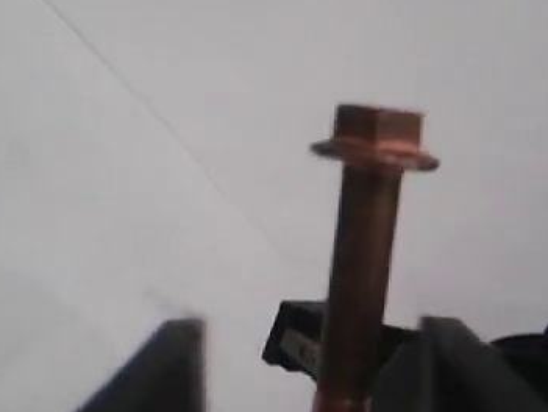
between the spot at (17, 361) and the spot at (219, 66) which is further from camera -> The spot at (219, 66) is further away.
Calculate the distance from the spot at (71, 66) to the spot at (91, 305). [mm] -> Looks like 245 millimeters.
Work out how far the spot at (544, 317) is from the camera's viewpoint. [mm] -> The spot at (544, 317) sits about 634 millimeters away.
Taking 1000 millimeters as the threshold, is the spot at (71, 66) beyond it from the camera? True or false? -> False
